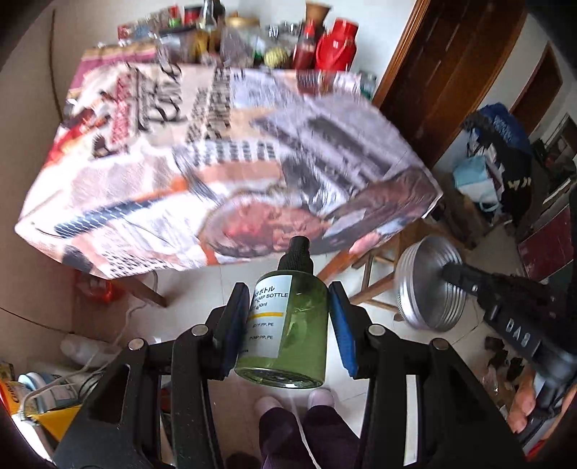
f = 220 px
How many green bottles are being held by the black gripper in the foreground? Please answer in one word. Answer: One
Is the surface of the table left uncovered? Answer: No, the table is covered with a patterned cloth.
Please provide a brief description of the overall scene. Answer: A cluttered indoor space contains a table draped with a colorful patterned cloth, with various bottles and containers gathered along its far edge. In the foreground, black gripper fingers hold a green bottle with a black top above a light tiled floor. A second black gripper on the right holds a ridged, silvery round object.
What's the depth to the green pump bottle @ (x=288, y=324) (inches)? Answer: Roughly 3.5 inches.
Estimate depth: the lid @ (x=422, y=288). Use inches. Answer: Looks like 5.3 inches.
